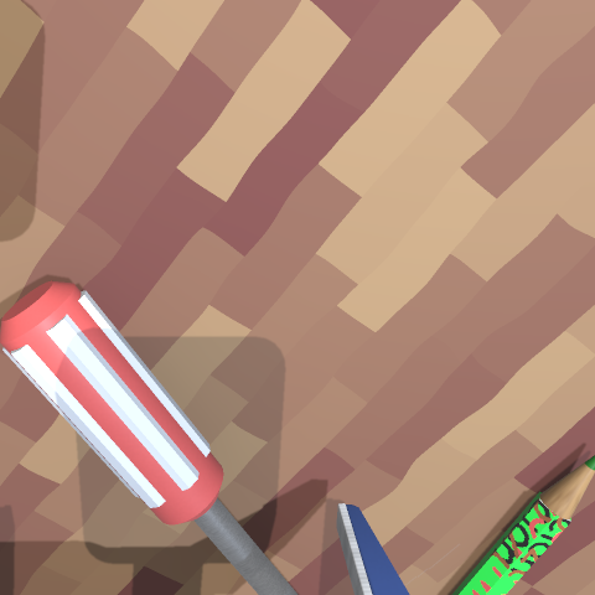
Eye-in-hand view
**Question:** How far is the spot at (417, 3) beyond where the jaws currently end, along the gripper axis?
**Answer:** 0.007 m

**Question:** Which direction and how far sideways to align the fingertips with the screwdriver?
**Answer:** 0.006 m to the left

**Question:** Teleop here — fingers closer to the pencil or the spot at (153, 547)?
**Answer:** the spot at (153, 547)

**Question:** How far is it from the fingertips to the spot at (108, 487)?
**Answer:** 0.021 m

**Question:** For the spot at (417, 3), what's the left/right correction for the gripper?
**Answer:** 0.047 m to the right

